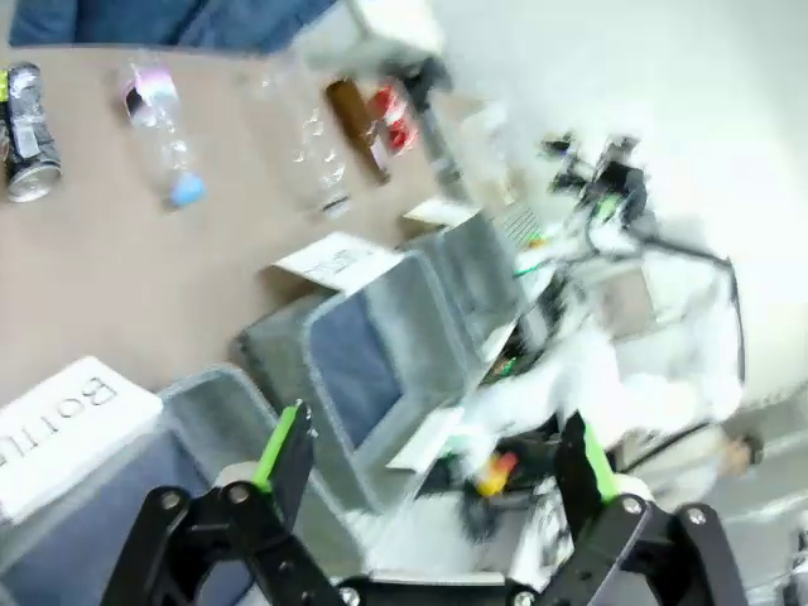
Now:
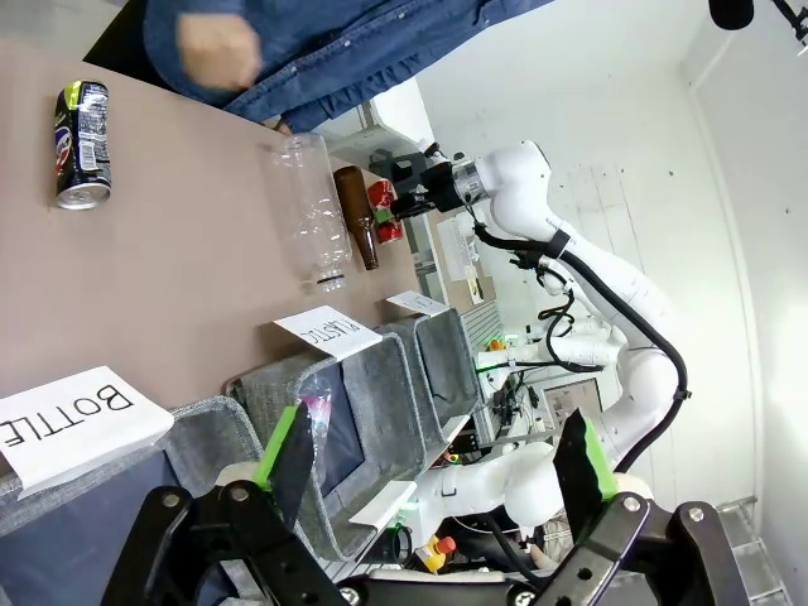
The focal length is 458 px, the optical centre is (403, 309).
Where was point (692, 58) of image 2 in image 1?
out of view
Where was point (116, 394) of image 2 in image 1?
[101, 386]
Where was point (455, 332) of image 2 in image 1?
[485, 239]
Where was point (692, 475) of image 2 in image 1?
[747, 360]
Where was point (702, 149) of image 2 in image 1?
[719, 23]
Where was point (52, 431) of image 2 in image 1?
[35, 444]
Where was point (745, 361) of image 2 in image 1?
[789, 240]
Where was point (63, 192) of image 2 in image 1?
[11, 186]
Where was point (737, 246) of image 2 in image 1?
[769, 121]
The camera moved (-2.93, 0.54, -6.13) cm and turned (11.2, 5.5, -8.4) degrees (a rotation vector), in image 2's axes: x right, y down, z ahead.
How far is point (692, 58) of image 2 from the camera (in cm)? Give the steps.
Same point in image 1: out of view, so can't triangulate
Estimated depth ≈ 262.9 cm
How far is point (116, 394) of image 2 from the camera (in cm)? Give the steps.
Same point in image 1: (101, 386)
Lens distortion: too large to triangulate
Estimated depth ≈ 29.9 cm
